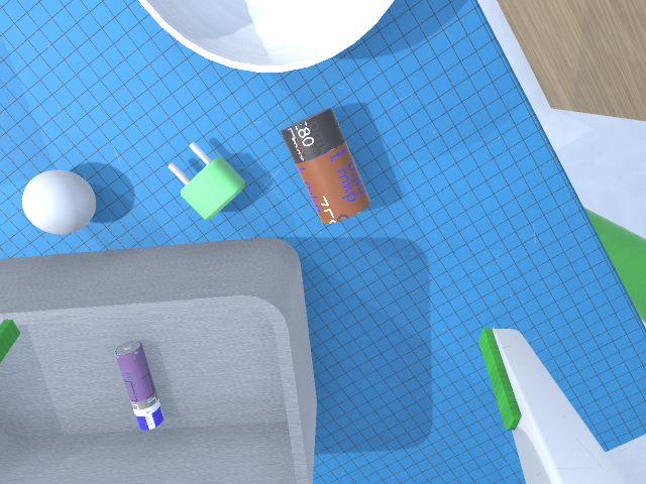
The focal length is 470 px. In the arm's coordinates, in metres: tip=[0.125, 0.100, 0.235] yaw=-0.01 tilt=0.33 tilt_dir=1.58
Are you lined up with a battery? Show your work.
Battery: at (326, 166)
Going straight down, the gripper lands at: (301, 172)
Error right in the image: about 0.014 m
Error up in the image: about 0.005 m
Image right, in the arm's axes = (cos(yaw), sin(yaw)) = (cos(-0.01), sin(-0.01)) = (1.000, -0.010)
Image up, in the arm's axes = (-sin(yaw), cos(yaw)) = (0.010, 1.000)
Move = error right * image right + error up * image up = 0.014 * (1.000, -0.010) + 0.005 * (0.010, 1.000) = (0.014, 0.005) m
Goal = tip + move = (0.125, 0.100) + (0.014, 0.005) = (0.139, 0.105) m
Distance to move = sqrt(0.014^2 + 0.005^2) = 0.015 m
Lined up (within 0.02 m)? 0.015 < 0.02, so yes
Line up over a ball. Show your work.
Ball: at (59, 202)
Going straight down, the gripper lands at: (301, 172)
Error right in the image: about -0.141 m
Error up in the image: about -0.017 m
Image right, in the arm's axes = (cos(yaw), sin(yaw)) = (cos(-0.01), sin(-0.01)) = (1.000, -0.010)
Image up, in the arm's axes = (-sin(yaw), cos(yaw)) = (0.010, 1.000)
Move = error right * image right + error up * image up = -0.141 * (1.000, -0.010) + (-0.017) * (0.010, 1.000) = (-0.141, -0.016) m
Goal = tip + move = (0.125, 0.100) + (-0.141, -0.016) = (-0.016, 0.084) m
Distance to move = sqrt((-0.141)^2 + (-0.016)^2) = 0.142 m
Lined up to begin with (within 0.02 m)? 0.142 >= 0.02, so no
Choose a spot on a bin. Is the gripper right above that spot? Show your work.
Bin: at (187, 360)
Going straight down, the gripper lands at: (301, 172)
Error right in the image: about -0.088 m
Error up in the image: about -0.146 m
Image right, in the arm's axes = (cos(yaw), sin(yaw)) = (cos(-0.01), sin(-0.01)) = (1.000, -0.010)
Image up, in the arm's axes = (-sin(yaw), cos(yaw)) = (0.010, 1.000)
Move = error right * image right + error up * image up = -0.088 * (1.000, -0.010) + (-0.146) * (0.010, 1.000) = (-0.089, -0.145) m
Goal = tip + move = (0.125, 0.100) + (-0.089, -0.145) = (0.036, -0.045) m
Distance to move = sqrt((-0.089)^2 + (-0.145)^2) = 0.170 m
Lined up (within 0.02 m)? 0.170 >= 0.02, so no
